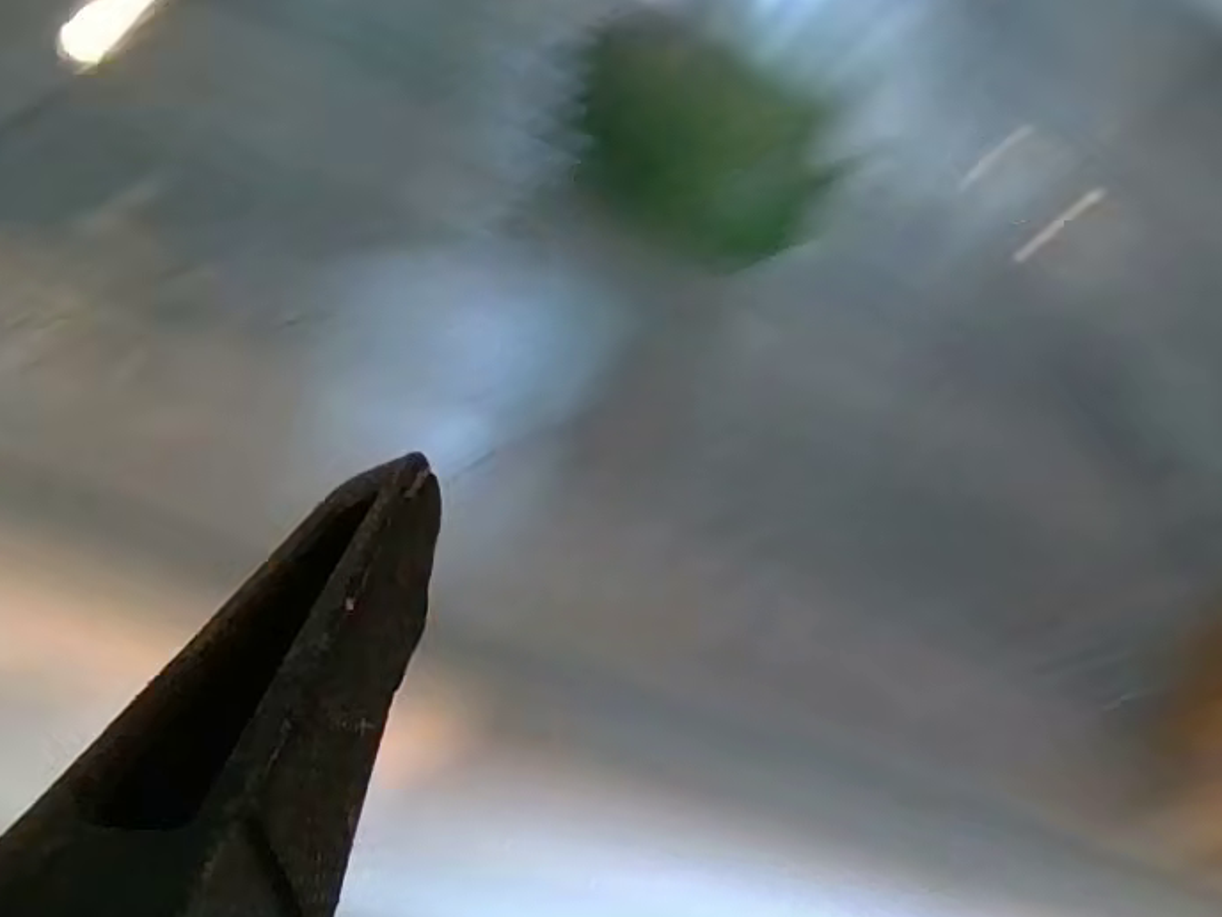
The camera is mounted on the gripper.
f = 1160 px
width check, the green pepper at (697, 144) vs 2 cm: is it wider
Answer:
Yes
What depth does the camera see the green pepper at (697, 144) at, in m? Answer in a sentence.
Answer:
Measured from the camera, the green pepper at (697, 144) is 0.167 m away.
